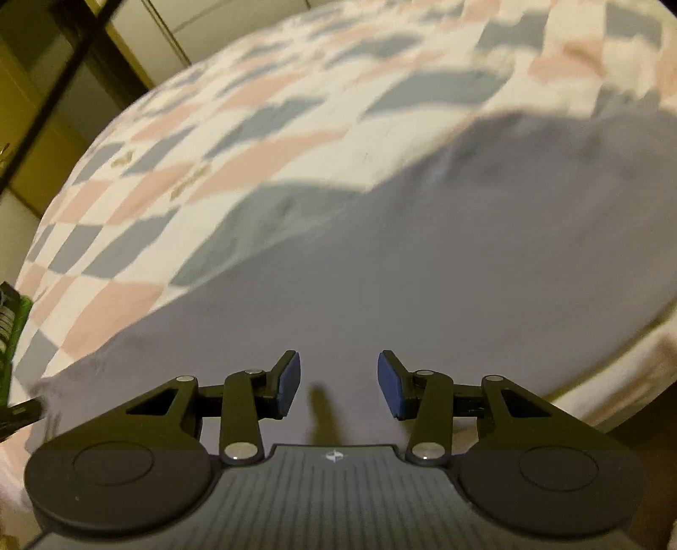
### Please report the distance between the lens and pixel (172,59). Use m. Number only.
1.551

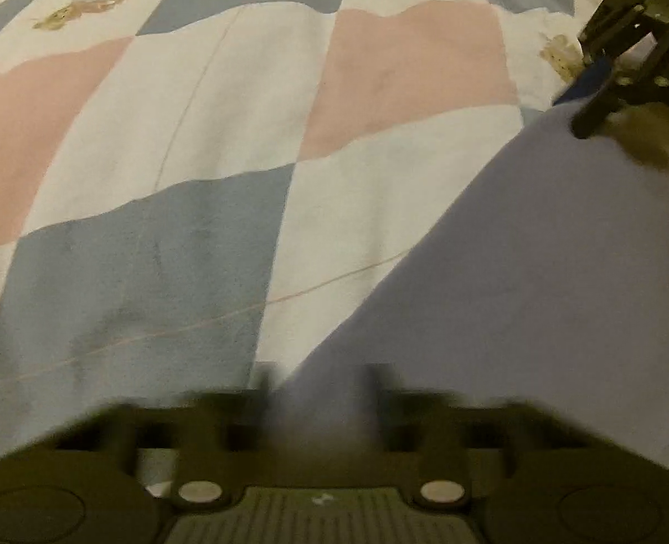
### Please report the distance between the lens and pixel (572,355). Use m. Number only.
0.166

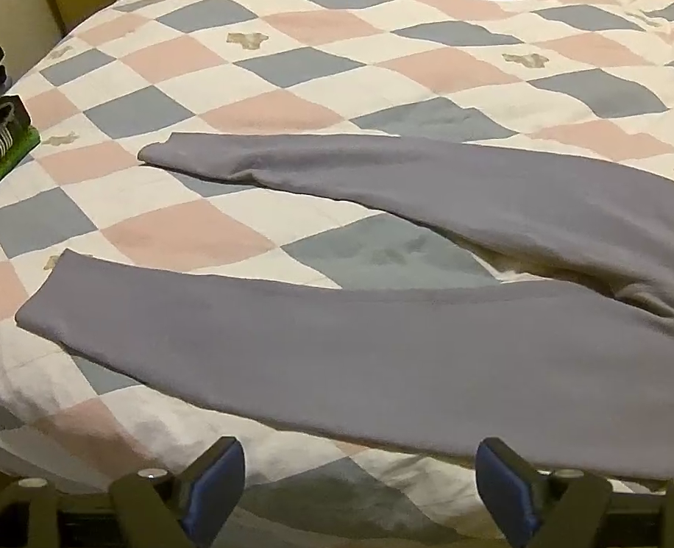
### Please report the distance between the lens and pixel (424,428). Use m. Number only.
0.414

